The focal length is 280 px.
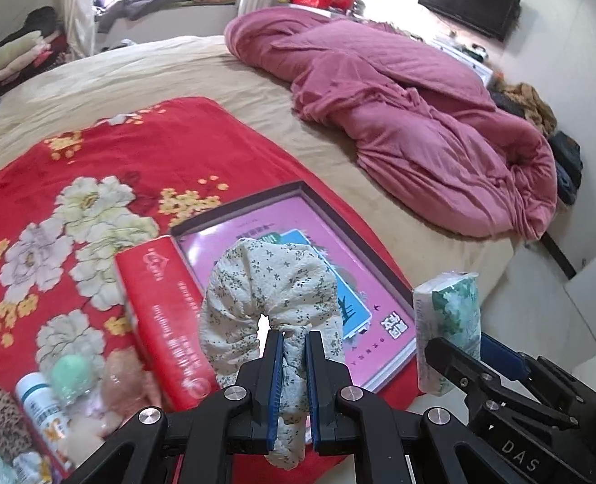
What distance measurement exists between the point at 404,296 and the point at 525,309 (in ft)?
4.418

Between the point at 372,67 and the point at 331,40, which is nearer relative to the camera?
the point at 372,67

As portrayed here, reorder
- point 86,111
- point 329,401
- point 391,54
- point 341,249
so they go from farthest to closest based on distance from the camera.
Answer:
1. point 391,54
2. point 86,111
3. point 341,249
4. point 329,401

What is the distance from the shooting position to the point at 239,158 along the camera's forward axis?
1.659ft

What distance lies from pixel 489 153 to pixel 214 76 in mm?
868

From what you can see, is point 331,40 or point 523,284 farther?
point 523,284

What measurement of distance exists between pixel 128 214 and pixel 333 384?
41.4 centimetres

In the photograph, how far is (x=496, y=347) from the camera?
15.4cm

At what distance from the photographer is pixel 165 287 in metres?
0.231

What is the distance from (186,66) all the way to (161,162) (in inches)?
27.30

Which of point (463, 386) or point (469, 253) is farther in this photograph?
point (469, 253)

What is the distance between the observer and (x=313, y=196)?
1.436 feet

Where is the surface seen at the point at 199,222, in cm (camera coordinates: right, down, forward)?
(-13.5, -2.8, 36.8)

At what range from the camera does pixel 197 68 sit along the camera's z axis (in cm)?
86.5

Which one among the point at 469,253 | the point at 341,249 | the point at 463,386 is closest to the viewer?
the point at 463,386

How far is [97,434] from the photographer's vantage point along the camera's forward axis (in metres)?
0.153

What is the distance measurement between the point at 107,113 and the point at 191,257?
0.578 meters

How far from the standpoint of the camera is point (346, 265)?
1.279 feet

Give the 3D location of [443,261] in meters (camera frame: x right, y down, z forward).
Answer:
(0.260, 0.031, 0.454)

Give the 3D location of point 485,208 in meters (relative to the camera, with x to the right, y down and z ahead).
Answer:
(0.393, -0.079, 0.492)

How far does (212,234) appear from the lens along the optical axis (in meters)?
0.374

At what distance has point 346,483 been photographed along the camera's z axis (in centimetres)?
53.9

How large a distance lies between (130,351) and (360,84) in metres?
0.639
